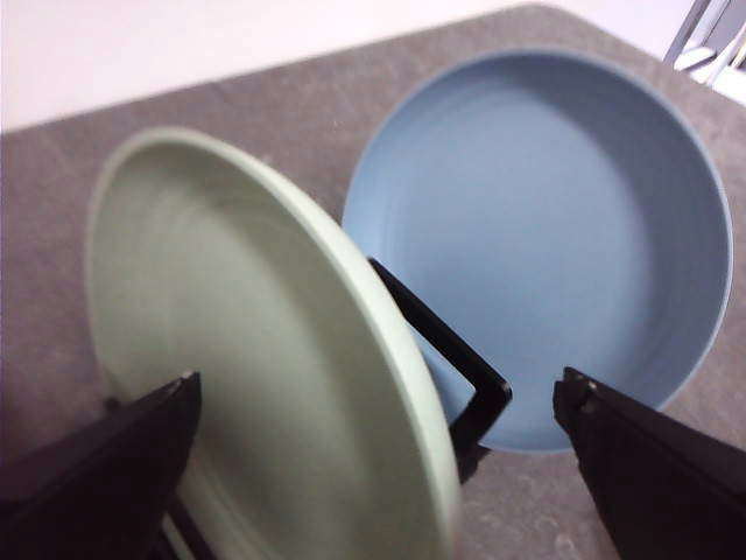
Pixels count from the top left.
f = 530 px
The blue plate near (549, 233), left or right of the fingertips, and how much?
Answer:
Right 8.8 cm
The green plate near (233, 349), left or right of the fingertips, and how much?
Answer:
Left 6.0 cm
How far is the blue plate near (549, 233) beyond where the jaws currently end, along the gripper axis?
Answer:
15.3 cm
Looking down the gripper's axis, how far ahead of the tips is the green plate near (233, 349)?
Answer:
7.6 cm
